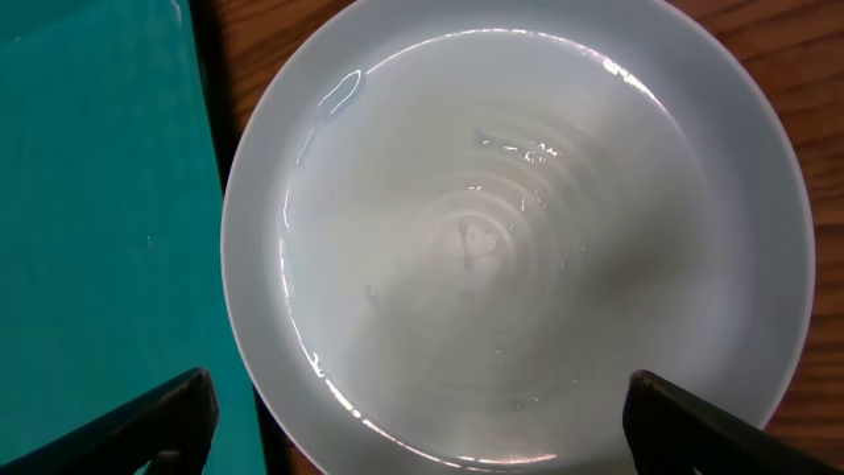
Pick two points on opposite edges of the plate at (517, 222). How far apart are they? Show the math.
Actual span ≈ 18.9 cm
Edge pixels: (223, 236), (811, 236)
Span in the image = 811 - 223 = 588 px
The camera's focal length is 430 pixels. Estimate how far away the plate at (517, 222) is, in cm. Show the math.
Depth = focal length × actual span / span in the image = 430 × 18.9 / 588 = 13.8 cm
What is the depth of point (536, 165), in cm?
15.0
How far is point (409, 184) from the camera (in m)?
0.163
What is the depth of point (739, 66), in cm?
11.5
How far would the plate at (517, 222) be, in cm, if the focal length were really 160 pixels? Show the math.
Depth = focal length × actual span / span in the image = 160 × 18.9 / 588 = 5.1 cm
